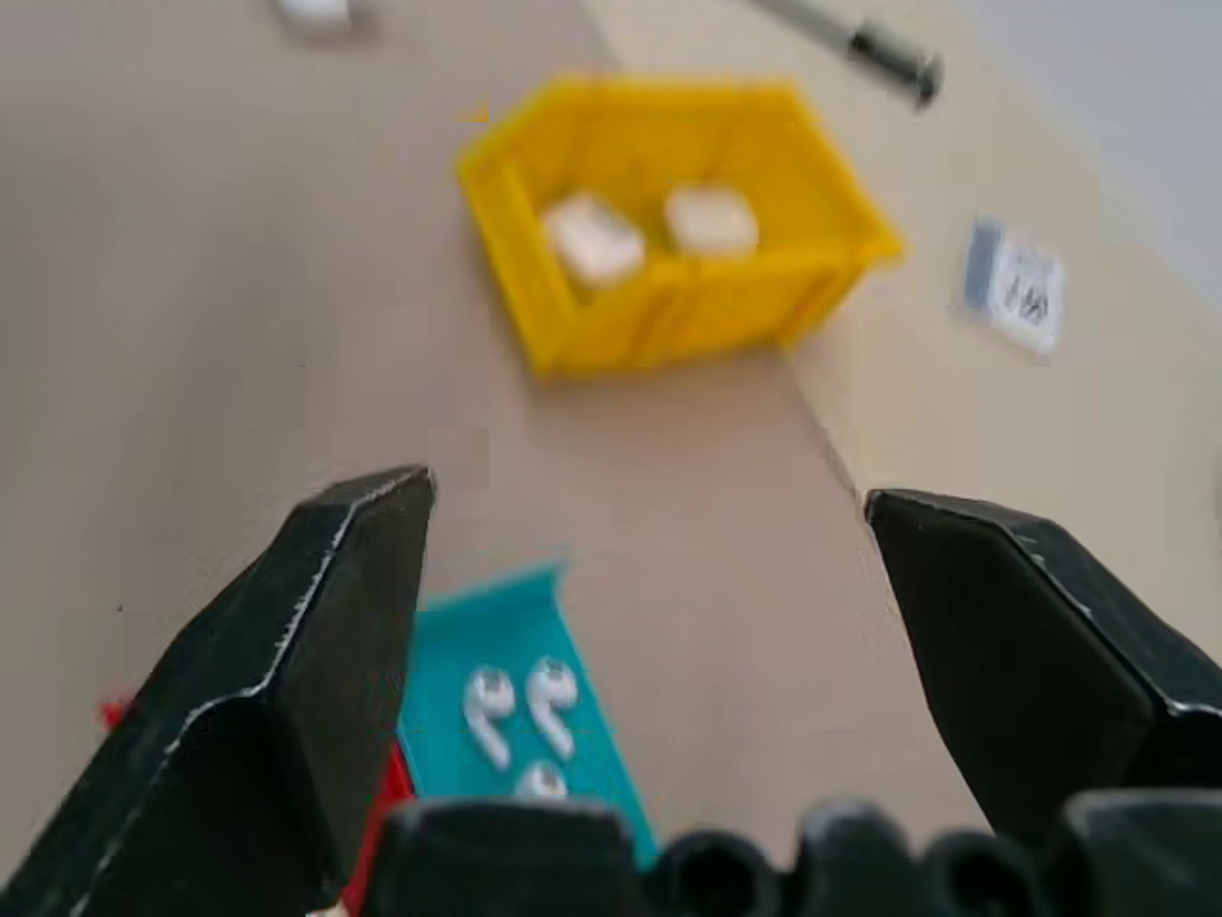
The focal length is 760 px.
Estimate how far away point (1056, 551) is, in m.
0.069
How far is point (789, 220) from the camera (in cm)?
39.2
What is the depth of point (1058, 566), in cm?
6.8
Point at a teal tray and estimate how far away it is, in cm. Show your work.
Location: (434, 736)
Edge pixels: (410, 776), (600, 712)
Span in pixels = √((600 − 410)² + (776 − 712)²) = 200 px
Actual span ≈ 6.6 cm
Distance = focal length × actual span ÷ span in pixels = 760 × 6.6 ÷ 200 = 25.1 cm
